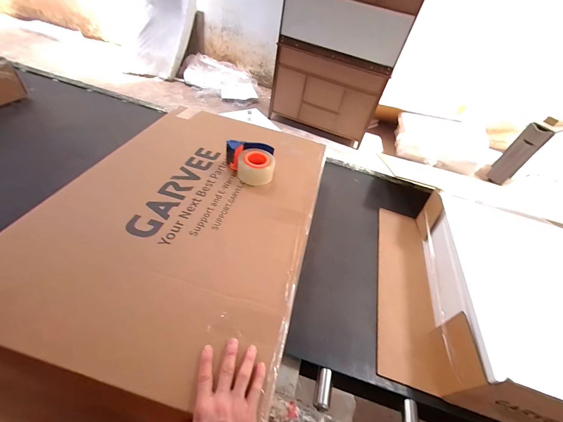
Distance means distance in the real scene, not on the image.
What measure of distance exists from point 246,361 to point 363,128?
252.3cm

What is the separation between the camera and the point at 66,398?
0.420 metres

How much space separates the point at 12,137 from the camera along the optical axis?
3.017 feet

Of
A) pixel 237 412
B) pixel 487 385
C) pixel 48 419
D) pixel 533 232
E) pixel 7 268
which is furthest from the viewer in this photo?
pixel 533 232

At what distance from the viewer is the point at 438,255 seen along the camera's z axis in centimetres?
77.6

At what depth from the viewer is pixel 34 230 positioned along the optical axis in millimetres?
691

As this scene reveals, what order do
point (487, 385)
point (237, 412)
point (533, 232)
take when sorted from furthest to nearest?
point (533, 232) > point (487, 385) > point (237, 412)

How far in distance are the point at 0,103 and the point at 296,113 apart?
224.2 cm

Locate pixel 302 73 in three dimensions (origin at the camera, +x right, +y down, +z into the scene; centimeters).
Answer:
(19.2, -128.2, 238.1)

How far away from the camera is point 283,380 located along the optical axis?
0.591 metres

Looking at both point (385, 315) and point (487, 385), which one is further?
point (385, 315)

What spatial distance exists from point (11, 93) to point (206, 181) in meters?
0.982

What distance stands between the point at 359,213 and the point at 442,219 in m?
0.265

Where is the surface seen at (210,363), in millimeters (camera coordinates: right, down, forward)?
(-115, 244, 408)

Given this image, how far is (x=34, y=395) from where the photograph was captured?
0.413 meters

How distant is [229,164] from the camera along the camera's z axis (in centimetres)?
75.5

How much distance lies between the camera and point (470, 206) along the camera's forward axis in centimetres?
85.7

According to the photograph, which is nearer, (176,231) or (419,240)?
(176,231)

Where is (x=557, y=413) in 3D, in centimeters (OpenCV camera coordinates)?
(50.9, 37.4, 47.4)

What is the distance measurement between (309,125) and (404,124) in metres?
0.947

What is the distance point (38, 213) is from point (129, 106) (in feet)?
2.398

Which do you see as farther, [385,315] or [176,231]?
[385,315]

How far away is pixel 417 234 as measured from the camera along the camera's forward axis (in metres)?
0.923
